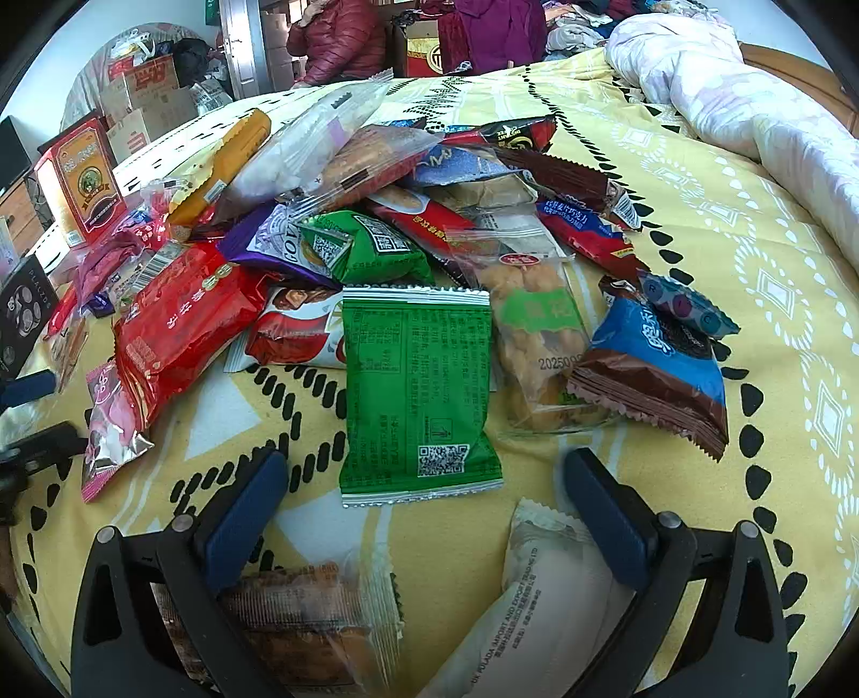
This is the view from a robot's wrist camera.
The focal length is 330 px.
<question>Is the sign of range_to(the green packet at (416, 345)) minus range_to(the white packet at (556, 590)) negative or positive?</question>
<answer>positive</answer>
<question>If the two objects were slid sideways until they lined up along the camera's line of sight, which would block the other from view, the green packet at (416, 345) or the white packet at (556, 590)?</question>
<answer>the white packet</answer>
<question>Turning the picture a quarter turn clockwise, is the white packet at (556, 590) then above or below the green packet at (416, 345)?</question>
<answer>below</answer>
<question>If this photo were flipped top to bottom, would the white packet at (556, 590) appear to the left or right of the green packet at (416, 345)?</question>
<answer>right</answer>
